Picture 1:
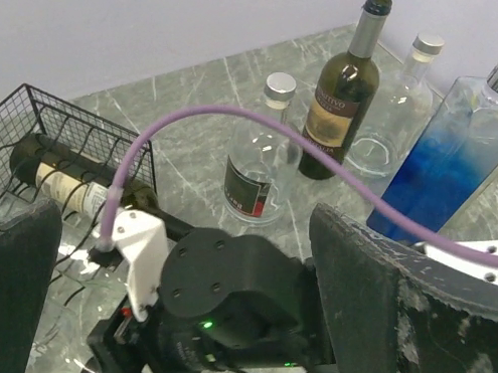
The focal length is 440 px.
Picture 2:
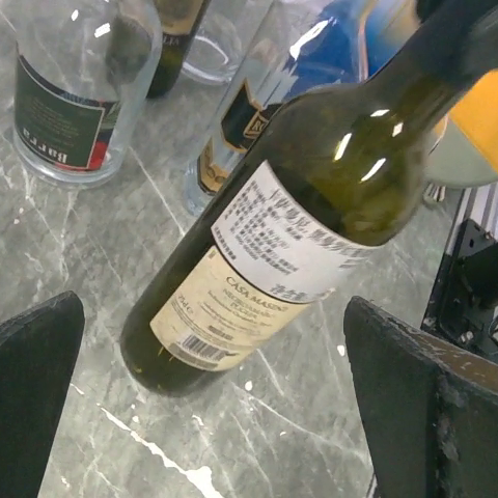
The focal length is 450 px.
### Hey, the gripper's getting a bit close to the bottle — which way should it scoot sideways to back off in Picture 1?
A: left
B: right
A: left

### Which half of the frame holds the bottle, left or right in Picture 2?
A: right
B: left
B: left

